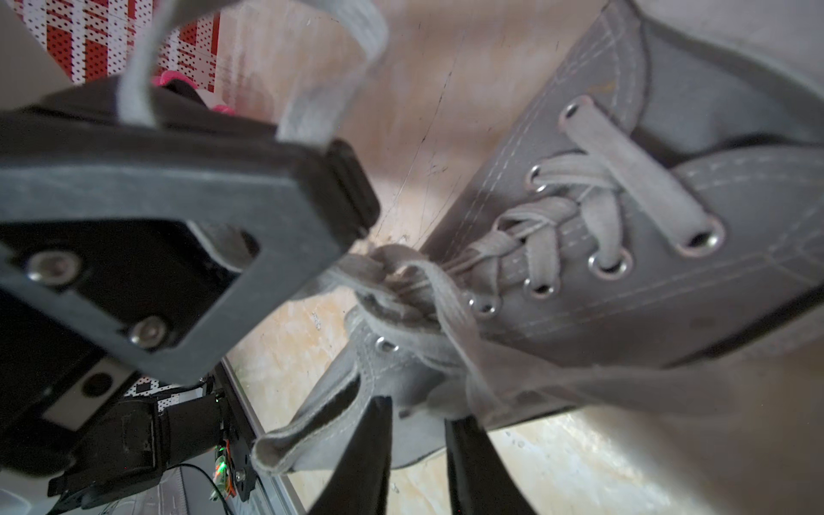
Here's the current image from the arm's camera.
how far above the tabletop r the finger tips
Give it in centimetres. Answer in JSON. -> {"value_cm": 5.5}
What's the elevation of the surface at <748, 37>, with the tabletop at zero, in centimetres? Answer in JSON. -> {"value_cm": 4.1}
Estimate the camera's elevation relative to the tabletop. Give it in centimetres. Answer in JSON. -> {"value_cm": 12.7}
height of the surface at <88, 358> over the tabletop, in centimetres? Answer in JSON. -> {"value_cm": 12.8}
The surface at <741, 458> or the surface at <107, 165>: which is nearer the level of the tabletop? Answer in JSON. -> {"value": "surface at <741, 458>"}
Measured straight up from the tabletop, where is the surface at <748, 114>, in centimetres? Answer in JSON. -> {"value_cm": 3.8}
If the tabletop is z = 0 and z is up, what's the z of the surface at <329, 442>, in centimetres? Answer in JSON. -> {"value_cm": 5.9}
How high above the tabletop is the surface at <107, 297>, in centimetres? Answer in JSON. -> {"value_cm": 12.5}
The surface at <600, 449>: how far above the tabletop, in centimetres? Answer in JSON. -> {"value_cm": 0.0}
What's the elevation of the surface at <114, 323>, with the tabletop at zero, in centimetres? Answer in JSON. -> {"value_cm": 12.4}
